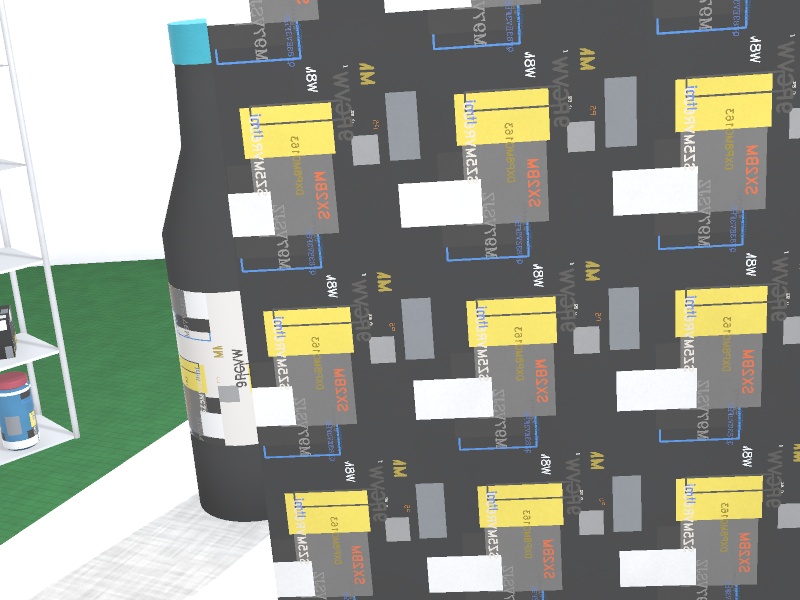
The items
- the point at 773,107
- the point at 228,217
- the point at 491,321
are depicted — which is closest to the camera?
the point at 773,107

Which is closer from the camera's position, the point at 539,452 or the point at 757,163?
the point at 757,163

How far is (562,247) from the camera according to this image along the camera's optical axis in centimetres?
35.0

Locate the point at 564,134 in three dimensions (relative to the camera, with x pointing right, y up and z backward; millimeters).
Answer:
(48, 48, -340)

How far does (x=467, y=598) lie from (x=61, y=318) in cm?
299.6

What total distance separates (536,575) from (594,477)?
0.040 metres

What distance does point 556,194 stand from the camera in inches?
13.60

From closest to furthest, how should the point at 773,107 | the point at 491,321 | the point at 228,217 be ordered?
the point at 773,107
the point at 491,321
the point at 228,217

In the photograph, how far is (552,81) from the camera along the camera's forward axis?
0.335m

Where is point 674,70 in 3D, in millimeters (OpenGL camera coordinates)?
(78, 65, -332)

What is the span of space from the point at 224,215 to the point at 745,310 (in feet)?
0.805

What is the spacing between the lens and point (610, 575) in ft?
1.261

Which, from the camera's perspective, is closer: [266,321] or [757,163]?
[757,163]

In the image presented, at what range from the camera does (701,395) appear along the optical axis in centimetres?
36.2

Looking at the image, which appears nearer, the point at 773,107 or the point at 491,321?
the point at 773,107

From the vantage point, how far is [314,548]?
38.8 centimetres

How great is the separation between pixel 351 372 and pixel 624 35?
0.131 metres

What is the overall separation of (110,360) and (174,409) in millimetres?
407

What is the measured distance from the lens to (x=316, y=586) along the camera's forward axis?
39.3cm

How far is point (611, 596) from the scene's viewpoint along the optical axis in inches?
15.23

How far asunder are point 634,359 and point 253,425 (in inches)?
9.11

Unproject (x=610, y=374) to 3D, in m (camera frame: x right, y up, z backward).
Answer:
(0.065, -0.023, -0.362)

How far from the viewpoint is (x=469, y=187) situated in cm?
34.6
